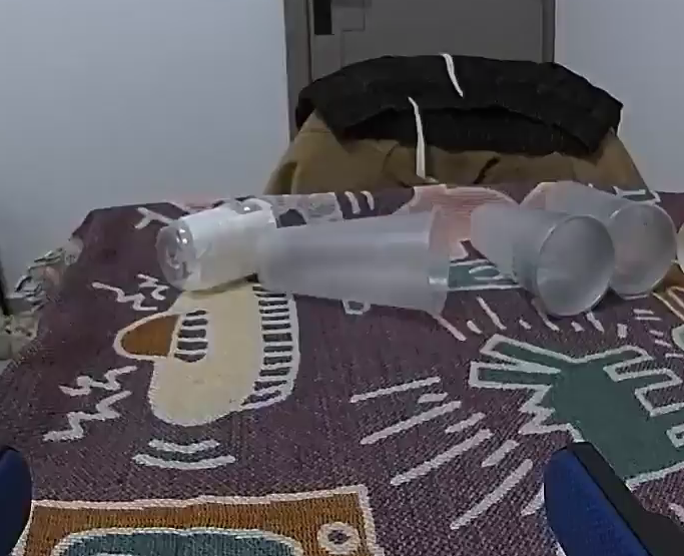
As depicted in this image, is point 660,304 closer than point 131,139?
Yes

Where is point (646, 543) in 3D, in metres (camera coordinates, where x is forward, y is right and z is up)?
(0.079, 0.046, -0.040)

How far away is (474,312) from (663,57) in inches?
48.75

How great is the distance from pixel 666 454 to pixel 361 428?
0.637 ft

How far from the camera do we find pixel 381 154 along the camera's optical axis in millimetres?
893

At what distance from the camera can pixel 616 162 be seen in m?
0.829

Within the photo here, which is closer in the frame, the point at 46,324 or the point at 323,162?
the point at 46,324

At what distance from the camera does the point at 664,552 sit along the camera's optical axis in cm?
7.6

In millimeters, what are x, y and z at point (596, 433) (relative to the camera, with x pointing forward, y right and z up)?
(357, 161, -97)

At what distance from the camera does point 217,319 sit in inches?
19.61

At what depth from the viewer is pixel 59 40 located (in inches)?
64.44

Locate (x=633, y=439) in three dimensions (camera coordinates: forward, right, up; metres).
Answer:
(0.348, 0.184, -0.101)

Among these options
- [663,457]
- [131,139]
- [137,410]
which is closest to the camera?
[663,457]

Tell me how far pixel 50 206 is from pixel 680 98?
1876mm

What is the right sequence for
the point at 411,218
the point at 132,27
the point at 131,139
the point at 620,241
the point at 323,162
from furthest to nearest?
the point at 131,139, the point at 132,27, the point at 323,162, the point at 620,241, the point at 411,218

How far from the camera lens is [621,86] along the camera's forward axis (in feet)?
5.097

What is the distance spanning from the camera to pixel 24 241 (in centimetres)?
187.6

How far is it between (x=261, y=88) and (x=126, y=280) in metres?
1.394

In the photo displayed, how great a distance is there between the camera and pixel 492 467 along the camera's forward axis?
0.335 meters

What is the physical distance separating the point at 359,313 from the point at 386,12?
60.12 inches

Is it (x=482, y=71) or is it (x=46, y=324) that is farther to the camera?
(x=482, y=71)

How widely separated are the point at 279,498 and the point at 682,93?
1.423 meters

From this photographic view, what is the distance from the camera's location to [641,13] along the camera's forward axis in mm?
1386
